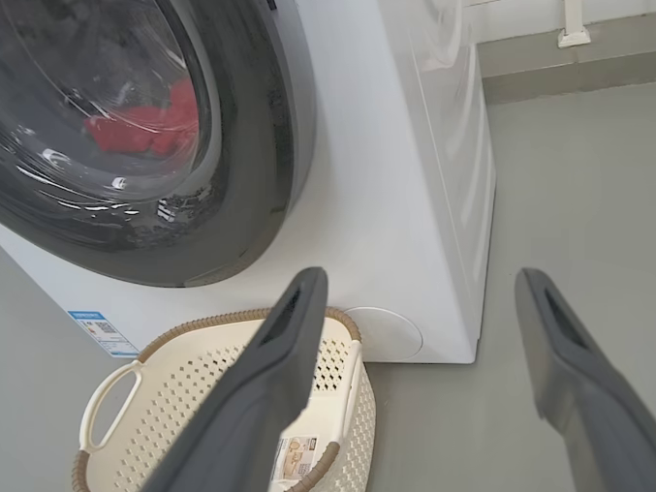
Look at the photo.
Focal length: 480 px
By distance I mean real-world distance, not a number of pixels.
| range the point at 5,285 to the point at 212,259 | 105.0 cm |
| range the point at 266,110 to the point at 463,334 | 34.7 cm |
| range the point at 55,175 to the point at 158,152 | 11.8 cm |
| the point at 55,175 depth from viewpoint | 60.4 cm |
